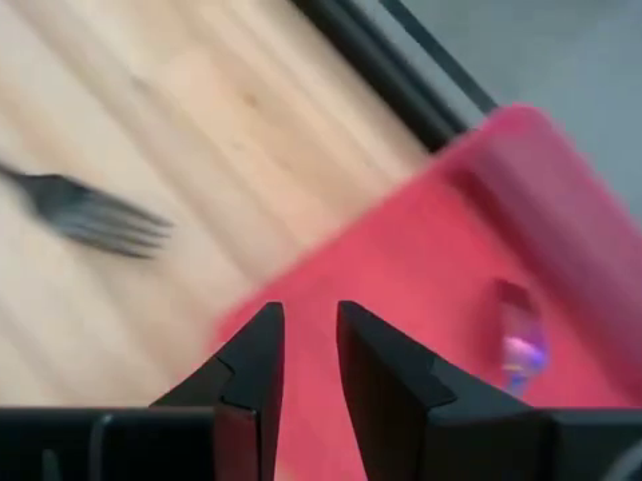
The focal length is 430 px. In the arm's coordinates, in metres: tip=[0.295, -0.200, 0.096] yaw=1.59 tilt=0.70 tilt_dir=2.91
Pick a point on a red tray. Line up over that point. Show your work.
Red tray: pixel (507, 215)
Going straight down, the gripper lands at: (252, 347)
Gap right in the image ≈ 0.139 m
Gap up in the image ≈ 0.073 m
Image right, in the arm's axes = (cos(yaw), sin(yaw)) = (cos(1.59), sin(1.59)) = (-0.019, 1.000)
Image up, in the arm's axes = (-sin(yaw), cos(yaw)) = (-1.000, -0.019)
Move = gap right × image right + gap up × image up = 0.139 × (-0.019, 1.000) + 0.073 × (-1.000, -0.019) = (-0.076, 0.138) m
New position = tip + move = (0.295, -0.200) + (-0.076, 0.138) = (0.219, -0.062) m
Length of the move = √((-0.076)² + 0.138²) = 0.158 m
Lined up before moving (within 0.02 m)? 0.158 ≥ 0.02, so no
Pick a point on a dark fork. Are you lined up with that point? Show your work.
Dark fork: pixel (94, 218)
Going straight down, the gripper lands at: (252, 347)
Gap right in the image ≈ -0.077 m
Gap up in the image ≈ 0.057 m
Image right, in the arm's axes = (cos(yaw), sin(yaw)) = (cos(1.59), sin(1.59)) = (-0.019, 1.000)
Image up, in the arm's axes = (-sin(yaw), cos(yaw)) = (-1.000, -0.019)
Move = gap right × image right + gap up × image up = -0.077 × (-0.019, 1.000) + 0.057 × (-1.000, -0.019) = (-0.056, -0.078) m
New position = tip + move = (0.295, -0.200) + (-0.056, -0.078) = (0.239, -0.278) m
Length of the move = √((-0.056)² + (-0.078)²) = 0.096 m
Lined up (within 0.02 m)? 0.096 ≥ 0.02, so no
